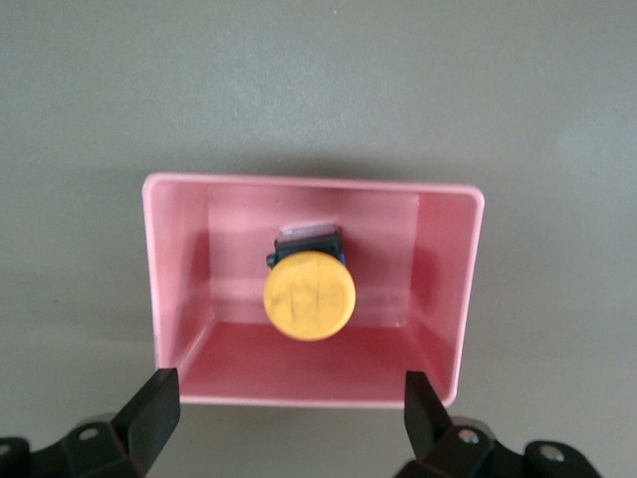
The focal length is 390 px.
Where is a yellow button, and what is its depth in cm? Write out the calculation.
Position in the image: (309, 293)
Opposite edges: (264, 295), (354, 295)
Apparent span = 354 - 264 = 90 px
Real span ≈ 3.7 cm
Depth = focal length × real span / apparent span = 390 × 3.7 / 90 = 16.0 cm
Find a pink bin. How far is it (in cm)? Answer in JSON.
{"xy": [213, 226], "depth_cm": 22.9}
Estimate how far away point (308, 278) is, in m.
0.156
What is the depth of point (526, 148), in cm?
22.7
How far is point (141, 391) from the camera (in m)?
0.129
